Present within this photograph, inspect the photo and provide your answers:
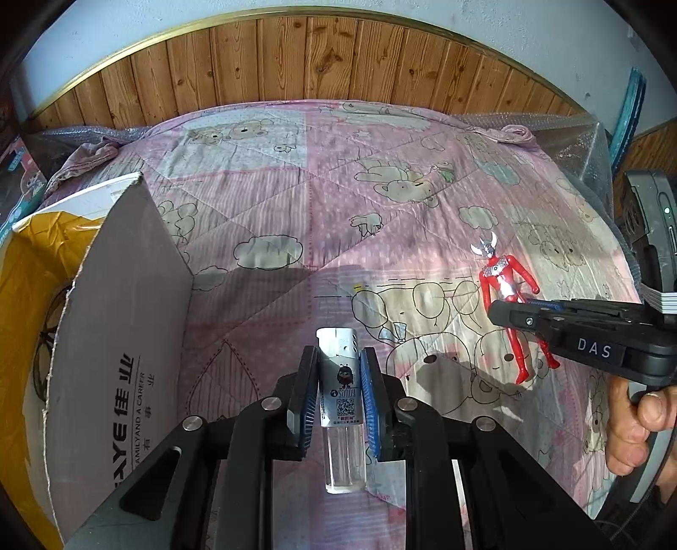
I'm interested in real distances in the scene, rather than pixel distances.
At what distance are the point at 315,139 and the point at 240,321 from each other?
12.15 inches

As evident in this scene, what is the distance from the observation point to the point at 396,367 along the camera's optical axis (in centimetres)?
19.1

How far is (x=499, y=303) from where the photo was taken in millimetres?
162

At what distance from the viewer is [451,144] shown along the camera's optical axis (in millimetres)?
410

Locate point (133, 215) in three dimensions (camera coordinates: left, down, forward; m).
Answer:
(0.121, -0.042, 0.114)

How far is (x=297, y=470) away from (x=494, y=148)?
0.661 meters

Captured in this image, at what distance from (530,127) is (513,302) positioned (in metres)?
0.652

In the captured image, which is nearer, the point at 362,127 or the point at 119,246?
the point at 119,246

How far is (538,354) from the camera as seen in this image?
20.2 centimetres

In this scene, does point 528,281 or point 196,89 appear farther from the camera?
point 196,89

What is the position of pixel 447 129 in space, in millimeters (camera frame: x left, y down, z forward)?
(-238, -343, 457)

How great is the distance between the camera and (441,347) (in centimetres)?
20.3

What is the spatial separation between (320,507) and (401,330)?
154mm

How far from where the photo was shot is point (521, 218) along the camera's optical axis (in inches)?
12.49

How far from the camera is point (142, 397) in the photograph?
0.111m

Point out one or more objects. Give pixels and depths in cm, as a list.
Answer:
- quilted pink bed cover [296, 203]: 27.7 cm
- open cardboard box [123, 339]: 10.2 cm

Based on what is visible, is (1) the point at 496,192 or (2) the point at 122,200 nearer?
(2) the point at 122,200

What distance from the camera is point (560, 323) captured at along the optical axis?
99mm
